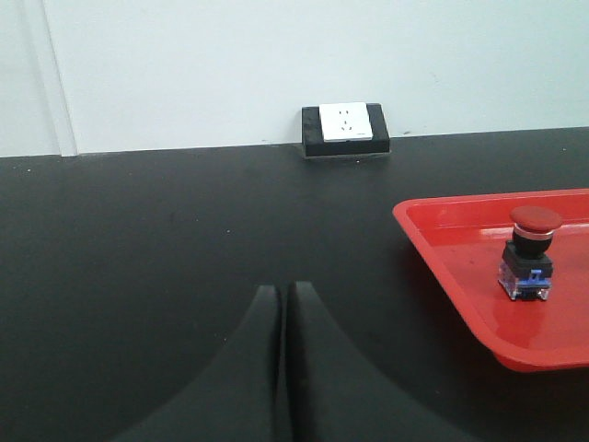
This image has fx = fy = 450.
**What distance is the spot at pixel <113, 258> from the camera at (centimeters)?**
approx. 49.5 cm

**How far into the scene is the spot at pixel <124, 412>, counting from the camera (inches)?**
approx. 12.1 in

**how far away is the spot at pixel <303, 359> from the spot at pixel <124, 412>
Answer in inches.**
approx. 10.8 in

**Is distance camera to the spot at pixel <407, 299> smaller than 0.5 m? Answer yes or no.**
yes

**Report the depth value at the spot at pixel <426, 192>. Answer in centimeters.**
approx. 62.8 cm

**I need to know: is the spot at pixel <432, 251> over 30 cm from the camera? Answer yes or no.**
yes

